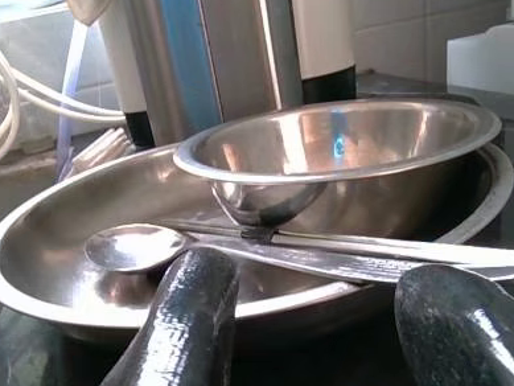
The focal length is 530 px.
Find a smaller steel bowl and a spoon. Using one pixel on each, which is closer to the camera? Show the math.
Smaller steel bowl: pixel (316, 146), depth ≈ 25.1 cm
Spoon: pixel (138, 247), depth ≈ 21.5 cm
Depths: 21.5 < 25.1
Answer: spoon
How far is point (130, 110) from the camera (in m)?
0.454
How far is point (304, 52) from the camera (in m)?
0.435
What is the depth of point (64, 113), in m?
0.480
